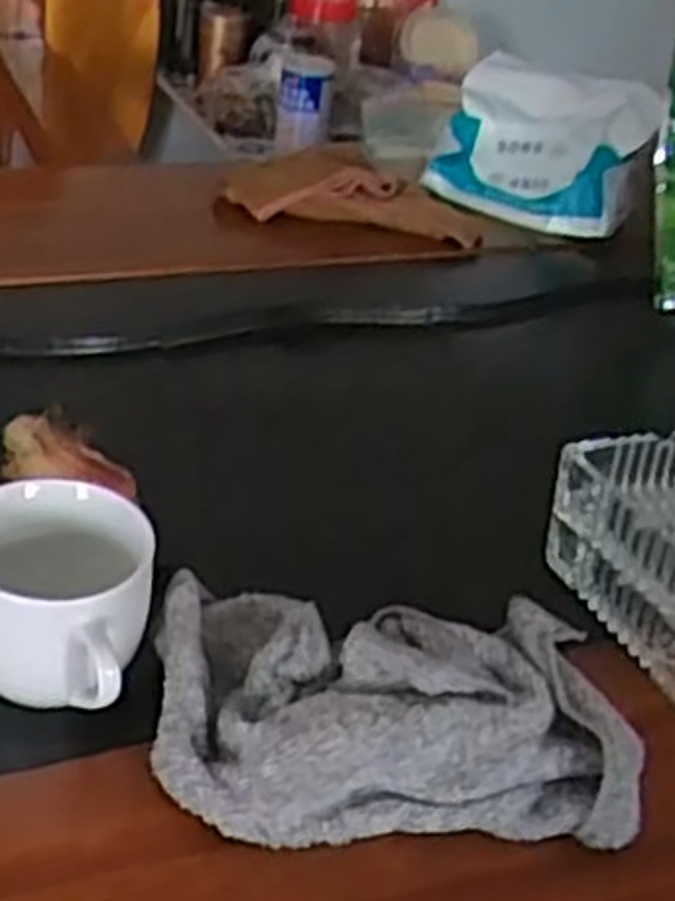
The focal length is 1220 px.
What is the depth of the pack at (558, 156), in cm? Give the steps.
Endpoints: (461, 90), (648, 162)
True size ≈ 15.8 cm
Size in the image = √((648 − 461)² + (162 − 90)²) = 200 px
Distance from the camera = focal length × true size ÷ size in the image = 1220 × 15.8 ÷ 200 = 96.4 cm
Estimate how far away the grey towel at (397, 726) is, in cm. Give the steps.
Endpoints: (159, 703), (643, 744)
True size ≈ 18.5 cm
Size in the image = √((643 − 159)² + (744 − 703)²) = 486 px
Distance from the camera = focal length × true size ÷ size in the image = 1220 × 18.5 ÷ 486 = 46.4 cm
